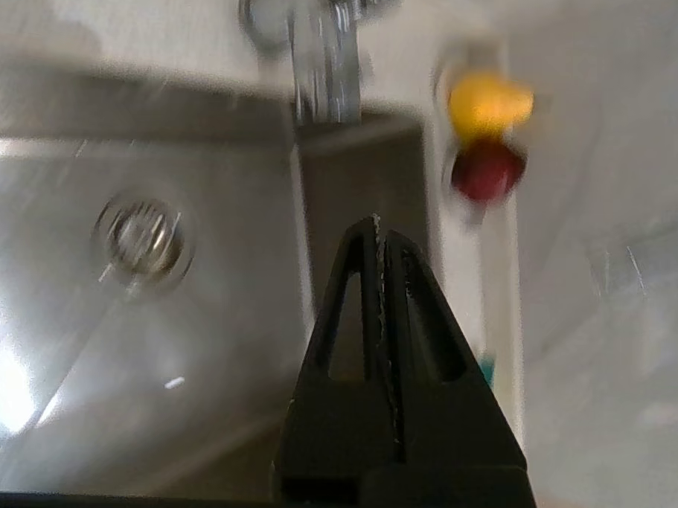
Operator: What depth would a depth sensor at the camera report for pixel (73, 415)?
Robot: 18.9 inches or so.
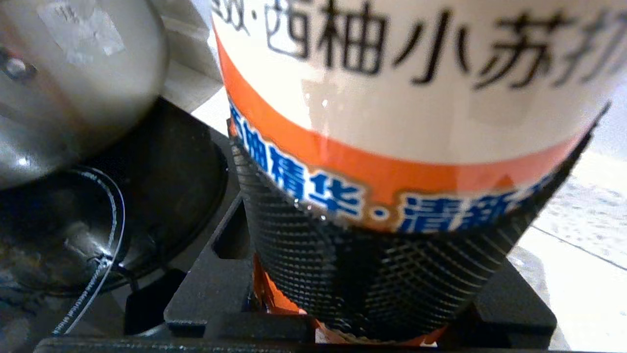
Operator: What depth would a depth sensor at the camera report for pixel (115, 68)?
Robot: 8.4 inches or so.
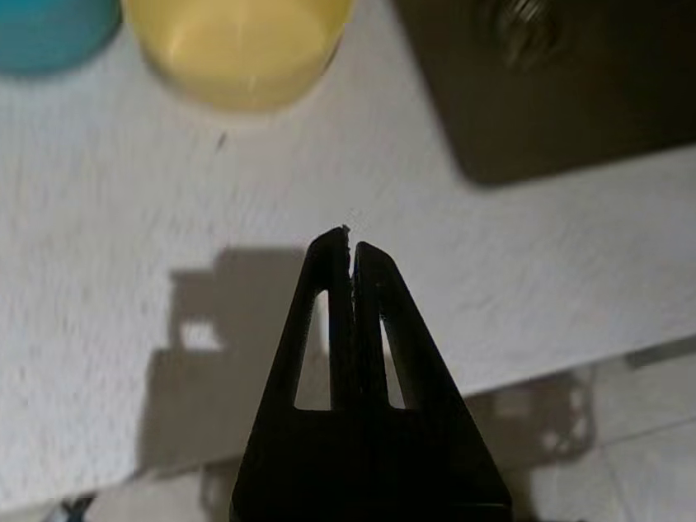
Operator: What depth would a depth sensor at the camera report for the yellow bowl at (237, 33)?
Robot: 13.3 inches or so.
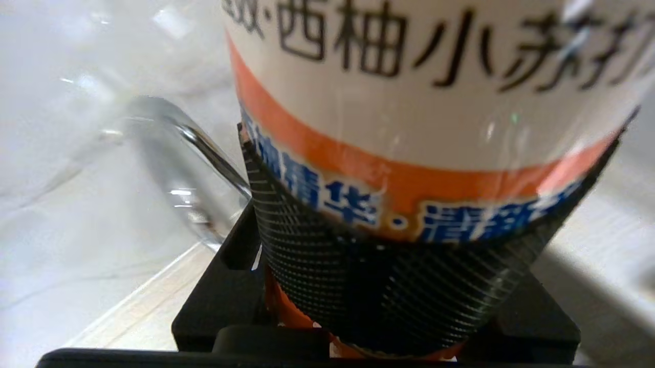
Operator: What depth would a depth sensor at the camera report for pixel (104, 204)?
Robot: 16.0 inches or so.
